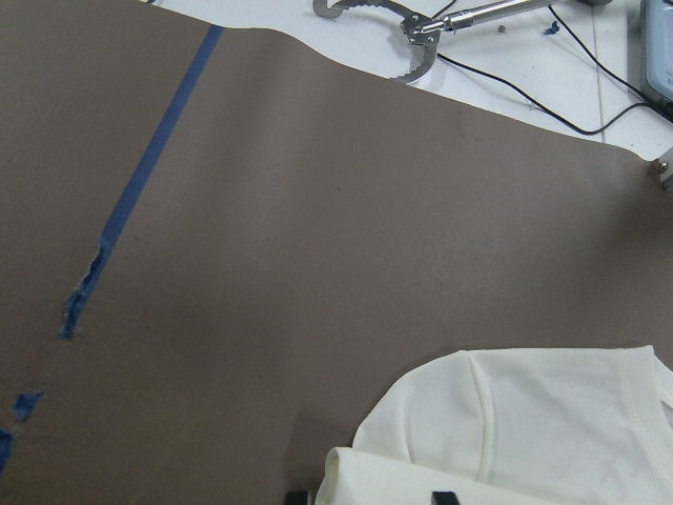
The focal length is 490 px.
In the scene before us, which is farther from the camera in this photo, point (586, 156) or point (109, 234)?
point (586, 156)

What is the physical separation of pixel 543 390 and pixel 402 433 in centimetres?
9.3

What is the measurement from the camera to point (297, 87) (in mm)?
360

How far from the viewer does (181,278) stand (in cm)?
27.8

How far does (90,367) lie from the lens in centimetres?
24.7

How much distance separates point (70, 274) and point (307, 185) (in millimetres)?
149

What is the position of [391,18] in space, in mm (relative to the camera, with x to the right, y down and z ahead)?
(64, -279, 576)

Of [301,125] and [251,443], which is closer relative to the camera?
[251,443]

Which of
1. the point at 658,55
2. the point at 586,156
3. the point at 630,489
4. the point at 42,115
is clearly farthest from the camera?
the point at 658,55

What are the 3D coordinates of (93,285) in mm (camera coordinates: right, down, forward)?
(-132, 16, 265)

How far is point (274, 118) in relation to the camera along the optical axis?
0.343 meters

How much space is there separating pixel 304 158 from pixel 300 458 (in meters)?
0.189

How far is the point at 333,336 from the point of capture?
11.06 inches

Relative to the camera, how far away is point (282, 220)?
308 millimetres

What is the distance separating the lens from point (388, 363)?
0.280m

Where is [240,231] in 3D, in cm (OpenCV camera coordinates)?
(-5.9, -1.4, 29.8)

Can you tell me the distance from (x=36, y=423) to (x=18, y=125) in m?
0.182

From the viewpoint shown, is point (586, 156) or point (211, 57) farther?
point (586, 156)

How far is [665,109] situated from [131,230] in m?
0.634

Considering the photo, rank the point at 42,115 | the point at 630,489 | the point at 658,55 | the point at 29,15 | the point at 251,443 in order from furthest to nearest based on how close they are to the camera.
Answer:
1. the point at 658,55
2. the point at 29,15
3. the point at 42,115
4. the point at 630,489
5. the point at 251,443

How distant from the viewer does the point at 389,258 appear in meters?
0.311

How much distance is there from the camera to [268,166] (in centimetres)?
32.4

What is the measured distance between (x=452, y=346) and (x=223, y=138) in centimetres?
20.0
